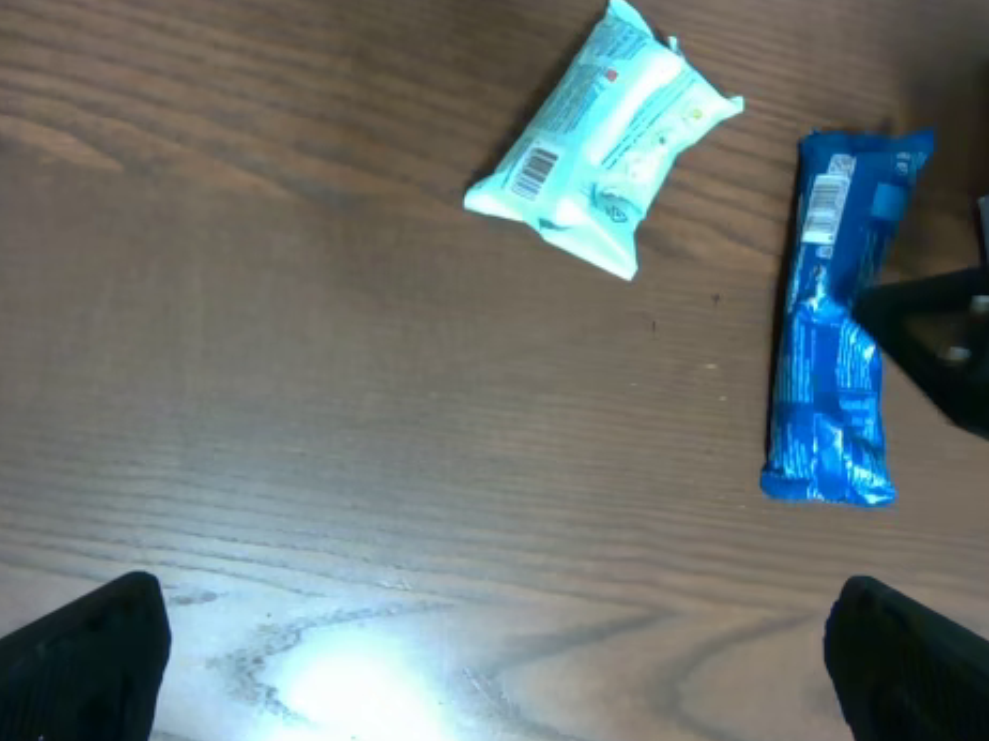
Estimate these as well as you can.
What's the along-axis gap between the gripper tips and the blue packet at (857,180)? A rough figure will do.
about 0.28 m
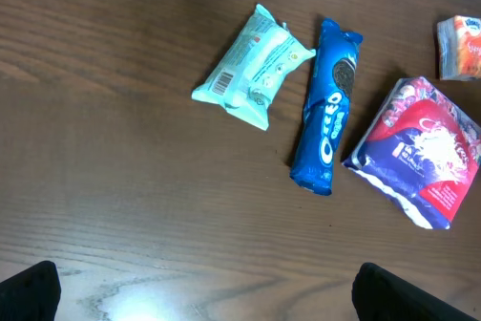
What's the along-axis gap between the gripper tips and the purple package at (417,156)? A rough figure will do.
about 0.23 m
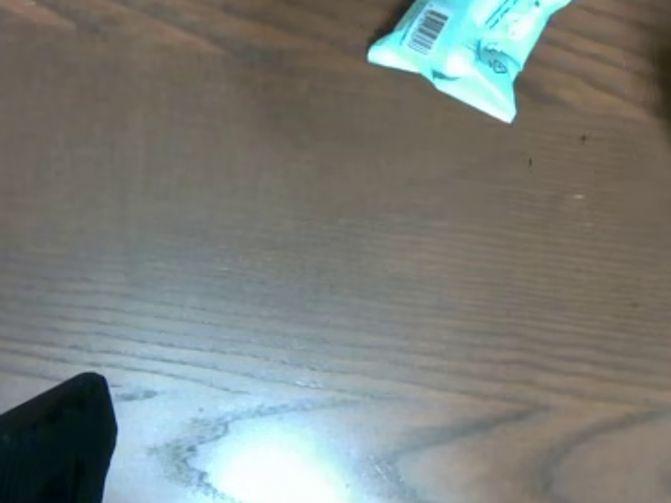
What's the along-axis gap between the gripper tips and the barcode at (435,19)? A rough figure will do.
about 0.25 m
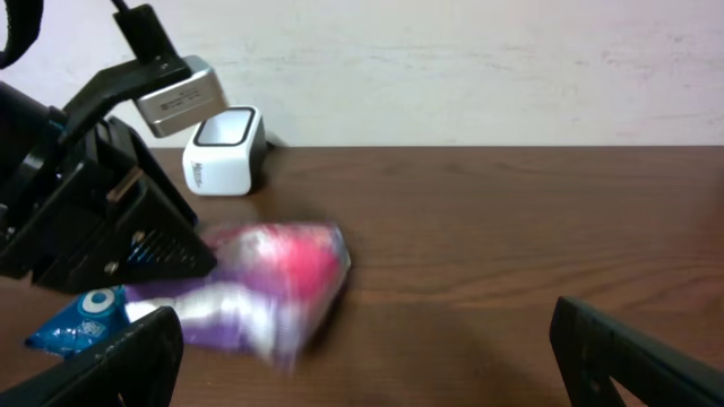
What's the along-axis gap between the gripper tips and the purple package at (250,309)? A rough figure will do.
about 0.12 m
